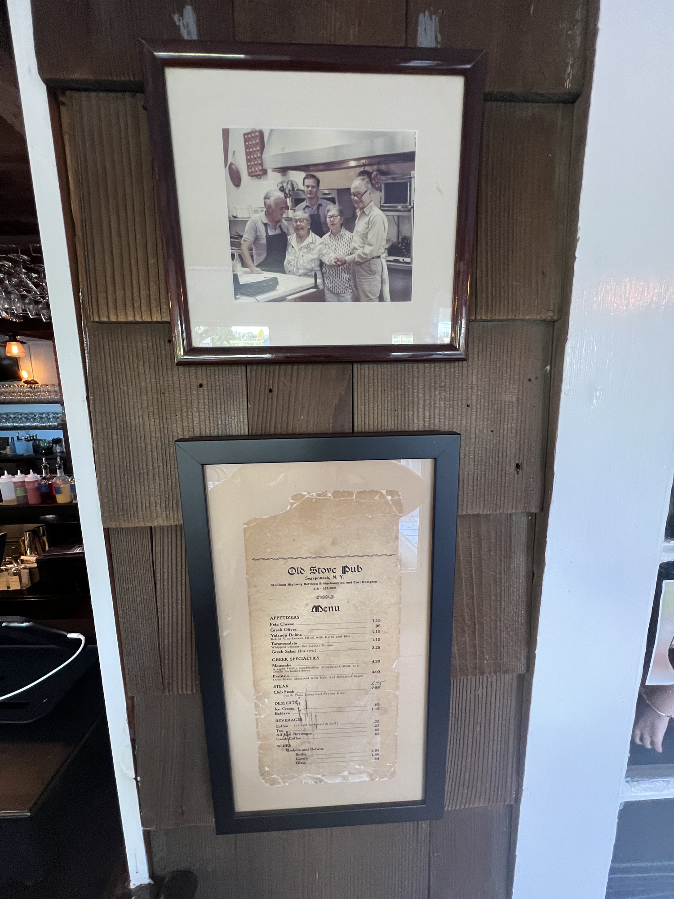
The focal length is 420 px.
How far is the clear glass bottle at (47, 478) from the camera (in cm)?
222.7
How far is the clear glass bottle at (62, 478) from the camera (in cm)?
216.8
